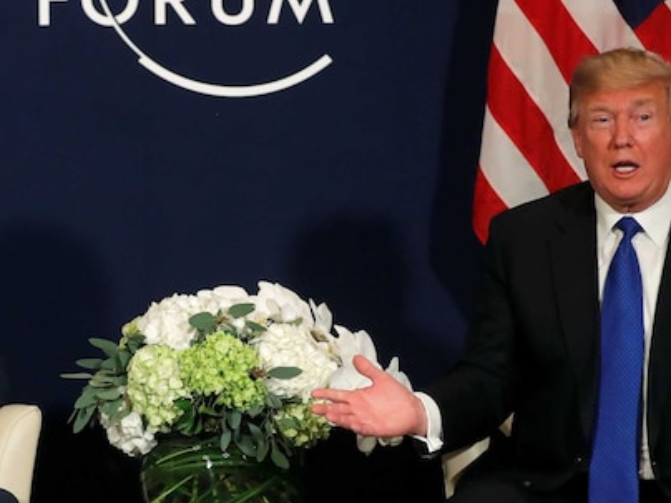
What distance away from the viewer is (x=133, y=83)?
9760mm

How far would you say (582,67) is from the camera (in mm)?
7628

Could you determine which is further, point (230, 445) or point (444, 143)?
point (444, 143)

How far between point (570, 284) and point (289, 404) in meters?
0.79

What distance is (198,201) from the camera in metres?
9.85

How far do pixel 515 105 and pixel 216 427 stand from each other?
2.48 m

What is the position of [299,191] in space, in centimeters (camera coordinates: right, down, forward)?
(-10, -16, 990)

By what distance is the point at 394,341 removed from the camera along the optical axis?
32.8 feet

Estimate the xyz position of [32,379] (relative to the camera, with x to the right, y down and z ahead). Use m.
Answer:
(-0.83, 0.35, 9.85)

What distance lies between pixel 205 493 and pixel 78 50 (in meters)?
2.84

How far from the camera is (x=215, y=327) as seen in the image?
715cm

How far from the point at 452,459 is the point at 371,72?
2.22 metres

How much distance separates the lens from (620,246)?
7529 millimetres

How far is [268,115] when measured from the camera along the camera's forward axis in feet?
32.3

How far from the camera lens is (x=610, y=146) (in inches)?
292

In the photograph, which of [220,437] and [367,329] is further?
[367,329]

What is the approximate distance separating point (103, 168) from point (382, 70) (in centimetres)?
81

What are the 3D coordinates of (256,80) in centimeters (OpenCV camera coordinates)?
(-22, -47, 982)

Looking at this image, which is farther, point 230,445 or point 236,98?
point 236,98

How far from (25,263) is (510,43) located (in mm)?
1503

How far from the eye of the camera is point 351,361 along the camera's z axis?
7.34 metres
